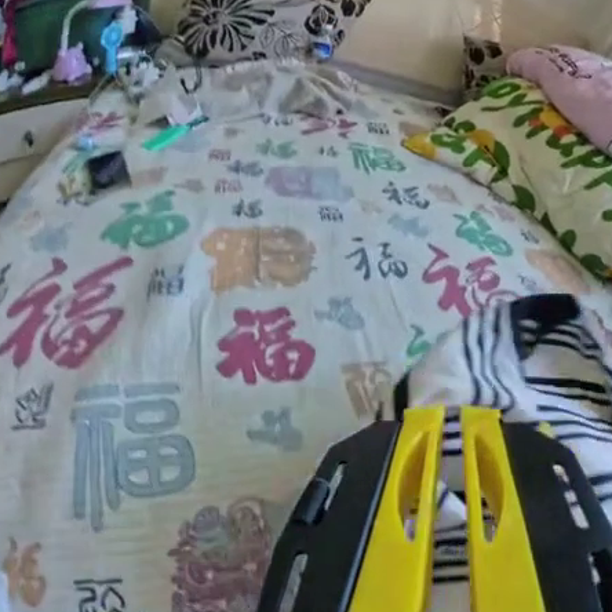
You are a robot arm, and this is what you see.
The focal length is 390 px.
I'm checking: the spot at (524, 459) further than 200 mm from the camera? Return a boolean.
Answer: False
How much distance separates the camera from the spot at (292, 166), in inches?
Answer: 34.7 in.
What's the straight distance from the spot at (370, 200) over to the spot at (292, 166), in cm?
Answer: 20.3 cm.
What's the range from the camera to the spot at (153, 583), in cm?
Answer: 30.0 cm.
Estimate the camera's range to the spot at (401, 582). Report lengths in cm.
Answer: 5.8 cm.
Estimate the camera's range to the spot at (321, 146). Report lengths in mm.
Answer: 978 mm.
